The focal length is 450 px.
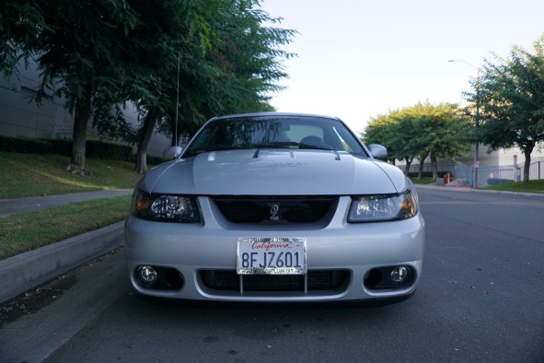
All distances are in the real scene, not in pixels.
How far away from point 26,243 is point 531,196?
22.4 m

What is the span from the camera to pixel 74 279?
412cm

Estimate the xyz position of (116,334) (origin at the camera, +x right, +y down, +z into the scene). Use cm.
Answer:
(-95, 94, 278)

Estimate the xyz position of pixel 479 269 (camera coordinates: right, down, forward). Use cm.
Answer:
(215, 91, 469)

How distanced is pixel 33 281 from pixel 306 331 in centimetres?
246

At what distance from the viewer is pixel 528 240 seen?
6.69 meters

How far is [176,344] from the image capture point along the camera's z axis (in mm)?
2616

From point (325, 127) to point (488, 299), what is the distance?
2095 mm

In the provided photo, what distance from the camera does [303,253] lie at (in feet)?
8.34

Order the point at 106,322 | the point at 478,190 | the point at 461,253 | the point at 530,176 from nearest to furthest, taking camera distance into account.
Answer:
the point at 106,322
the point at 461,253
the point at 478,190
the point at 530,176

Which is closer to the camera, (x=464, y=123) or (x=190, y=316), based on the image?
(x=190, y=316)

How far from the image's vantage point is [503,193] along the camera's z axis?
25348mm

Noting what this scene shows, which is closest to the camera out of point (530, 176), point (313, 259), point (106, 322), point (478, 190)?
point (313, 259)

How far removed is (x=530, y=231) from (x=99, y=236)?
6761 mm

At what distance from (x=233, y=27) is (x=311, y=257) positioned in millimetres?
18264

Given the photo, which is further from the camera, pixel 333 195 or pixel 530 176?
pixel 530 176

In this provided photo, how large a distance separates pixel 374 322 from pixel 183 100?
1457 cm

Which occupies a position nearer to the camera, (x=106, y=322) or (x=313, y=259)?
(x=313, y=259)

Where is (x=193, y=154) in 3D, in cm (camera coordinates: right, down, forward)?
(-69, -24, 402)

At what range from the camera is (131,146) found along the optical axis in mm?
30567

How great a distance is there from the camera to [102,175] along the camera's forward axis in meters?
18.1

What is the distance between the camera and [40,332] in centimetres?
284

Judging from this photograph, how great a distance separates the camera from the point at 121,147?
27677mm
